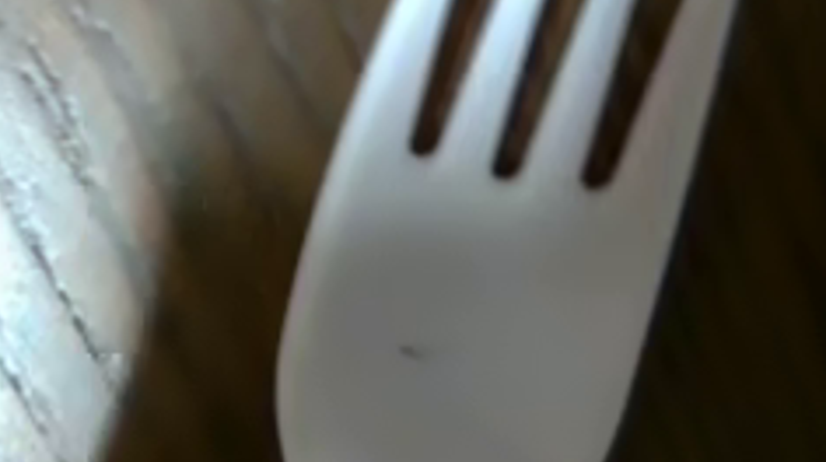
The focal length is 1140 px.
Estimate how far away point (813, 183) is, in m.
0.083
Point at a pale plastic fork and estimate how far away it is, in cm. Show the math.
Pixel: (477, 274)
Endpoints: (290, 304), (626, 402)
Apparent size = √((626 − 290)² + (402 − 304)²) = 350 px
Actual size ≈ 2.7 cm
Depth = focal length × actual size / apparent size = 1140 × 2.7 / 350 = 8.8 cm
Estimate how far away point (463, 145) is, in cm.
8.1
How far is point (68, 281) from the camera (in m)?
0.085
